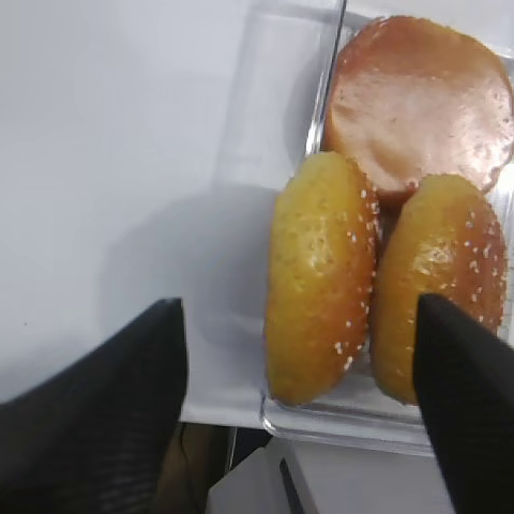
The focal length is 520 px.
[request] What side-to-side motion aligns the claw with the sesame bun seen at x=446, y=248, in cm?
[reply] 5.2 to the right
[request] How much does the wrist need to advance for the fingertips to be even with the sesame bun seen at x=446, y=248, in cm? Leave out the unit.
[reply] 6.5
